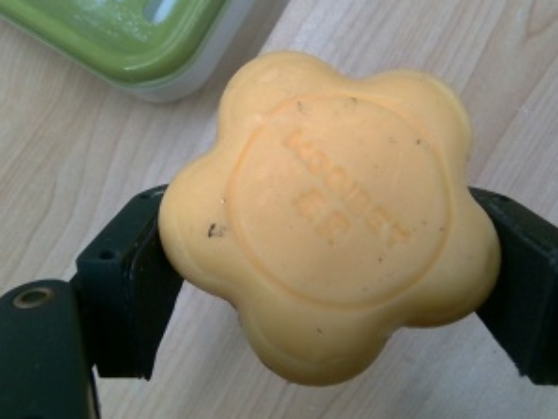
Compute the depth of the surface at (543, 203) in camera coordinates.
about 0.147 m
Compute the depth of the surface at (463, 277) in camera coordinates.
about 0.063 m
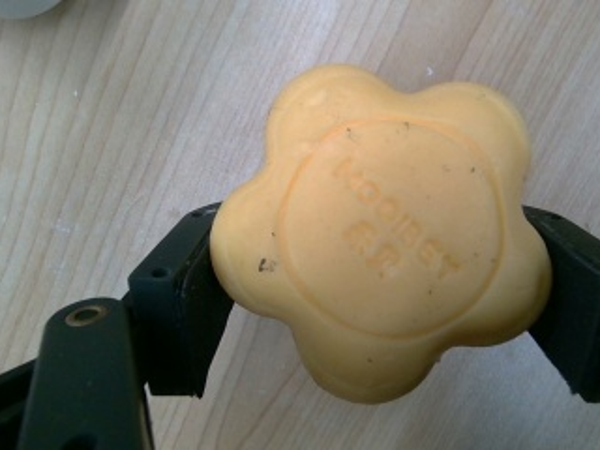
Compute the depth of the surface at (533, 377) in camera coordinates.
about 0.117 m
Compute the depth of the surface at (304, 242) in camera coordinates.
about 0.064 m
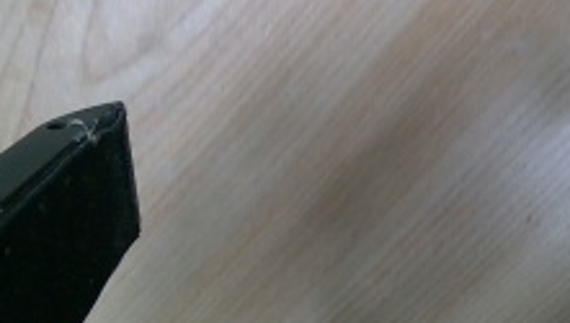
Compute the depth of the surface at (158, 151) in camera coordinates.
about 0.137 m
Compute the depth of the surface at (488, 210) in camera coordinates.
about 0.128 m
